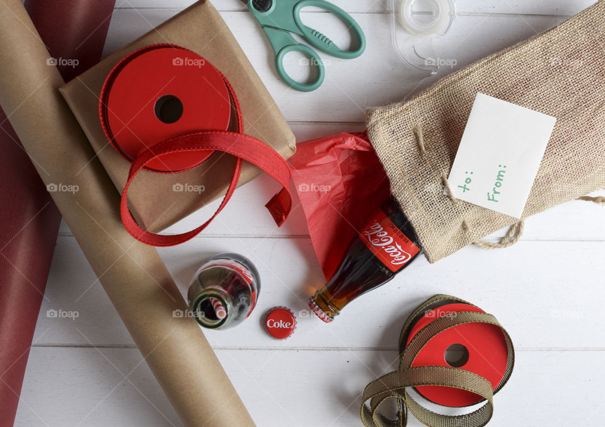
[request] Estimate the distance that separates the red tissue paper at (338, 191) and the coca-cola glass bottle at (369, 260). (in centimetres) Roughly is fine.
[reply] 8 cm
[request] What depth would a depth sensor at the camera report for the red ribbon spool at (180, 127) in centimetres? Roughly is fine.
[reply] Close to 44 cm.
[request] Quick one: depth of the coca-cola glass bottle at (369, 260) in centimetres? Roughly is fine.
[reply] The depth is 52 cm.
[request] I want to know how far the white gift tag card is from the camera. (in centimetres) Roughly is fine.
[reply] The white gift tag card sits about 50 cm away.
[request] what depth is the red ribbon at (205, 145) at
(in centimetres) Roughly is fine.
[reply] Depth: 42 cm.
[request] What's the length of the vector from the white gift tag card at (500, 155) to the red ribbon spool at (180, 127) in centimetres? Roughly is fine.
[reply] 28 cm or so.
